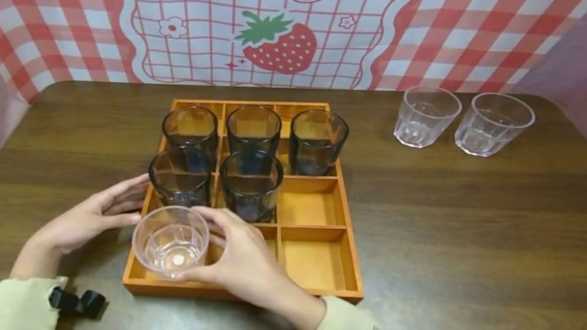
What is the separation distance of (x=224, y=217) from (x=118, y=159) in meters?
0.285

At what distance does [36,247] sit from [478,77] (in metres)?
0.768

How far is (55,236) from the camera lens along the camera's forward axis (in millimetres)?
386

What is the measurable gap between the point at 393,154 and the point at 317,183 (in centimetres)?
17.2

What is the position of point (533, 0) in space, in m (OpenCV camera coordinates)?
(0.363, -0.280, 0.588)

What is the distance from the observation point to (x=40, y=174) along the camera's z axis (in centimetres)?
52.3

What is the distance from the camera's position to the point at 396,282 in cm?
50.4

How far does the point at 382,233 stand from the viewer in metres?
0.544

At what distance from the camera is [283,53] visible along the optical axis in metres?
0.634

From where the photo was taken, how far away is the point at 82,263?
451 mm

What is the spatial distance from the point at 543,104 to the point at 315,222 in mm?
538

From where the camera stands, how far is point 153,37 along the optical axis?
23.06 inches

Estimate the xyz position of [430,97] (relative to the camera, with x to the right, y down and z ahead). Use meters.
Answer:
(0.232, -0.130, 0.656)

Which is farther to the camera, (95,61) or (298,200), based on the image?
(95,61)

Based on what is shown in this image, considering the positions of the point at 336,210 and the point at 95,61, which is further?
the point at 95,61

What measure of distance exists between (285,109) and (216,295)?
341 mm

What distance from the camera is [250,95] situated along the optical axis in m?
0.725

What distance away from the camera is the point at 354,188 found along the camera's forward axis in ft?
1.930

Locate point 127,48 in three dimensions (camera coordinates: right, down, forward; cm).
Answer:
(-30.4, -23.5, 60.6)

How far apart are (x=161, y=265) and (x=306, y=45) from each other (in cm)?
44.8
